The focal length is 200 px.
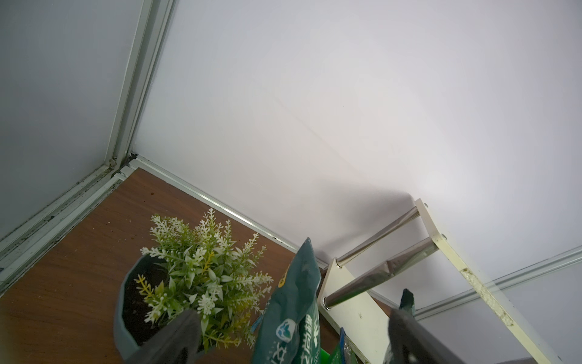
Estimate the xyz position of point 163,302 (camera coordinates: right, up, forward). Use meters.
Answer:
(-0.112, -0.090, 0.179)

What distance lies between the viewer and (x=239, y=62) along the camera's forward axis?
1.172 ft

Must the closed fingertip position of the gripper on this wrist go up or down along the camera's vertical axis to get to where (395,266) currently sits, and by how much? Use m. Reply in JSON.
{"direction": "down", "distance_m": 0.074}

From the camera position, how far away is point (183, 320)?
0.08m

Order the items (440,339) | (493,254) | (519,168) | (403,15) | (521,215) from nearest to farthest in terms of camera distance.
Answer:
(403,15) < (519,168) < (521,215) < (493,254) < (440,339)

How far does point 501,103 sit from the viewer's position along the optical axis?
0.38 meters

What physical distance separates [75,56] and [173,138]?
0.21 metres

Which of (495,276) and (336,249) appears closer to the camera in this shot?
(336,249)

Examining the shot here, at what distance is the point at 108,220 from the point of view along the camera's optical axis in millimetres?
354

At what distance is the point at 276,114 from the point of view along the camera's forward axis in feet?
1.34

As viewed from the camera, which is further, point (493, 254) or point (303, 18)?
point (493, 254)

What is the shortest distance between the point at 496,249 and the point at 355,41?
70.6cm

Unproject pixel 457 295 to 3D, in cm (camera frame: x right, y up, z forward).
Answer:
(62.2, -35.7, 75.6)

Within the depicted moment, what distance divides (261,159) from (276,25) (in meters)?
0.23

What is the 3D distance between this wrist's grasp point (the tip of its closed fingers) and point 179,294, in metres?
0.16

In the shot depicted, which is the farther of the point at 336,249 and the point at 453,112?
the point at 336,249

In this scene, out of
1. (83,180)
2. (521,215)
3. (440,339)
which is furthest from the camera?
(440,339)

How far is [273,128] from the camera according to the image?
1.386 feet

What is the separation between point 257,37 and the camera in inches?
13.24

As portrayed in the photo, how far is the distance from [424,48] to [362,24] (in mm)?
111

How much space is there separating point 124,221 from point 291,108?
365 mm

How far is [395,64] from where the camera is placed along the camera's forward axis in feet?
1.15

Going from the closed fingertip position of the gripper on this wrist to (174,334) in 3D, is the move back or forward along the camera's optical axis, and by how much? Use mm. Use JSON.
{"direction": "back", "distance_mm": 23}

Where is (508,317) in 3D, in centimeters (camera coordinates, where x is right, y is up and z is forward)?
(35.2, -18.7, 32.7)

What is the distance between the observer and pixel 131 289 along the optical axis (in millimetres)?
219

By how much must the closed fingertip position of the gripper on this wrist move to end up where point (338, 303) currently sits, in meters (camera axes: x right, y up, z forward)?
(0.102, -0.171, 0.343)

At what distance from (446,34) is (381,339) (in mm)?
622
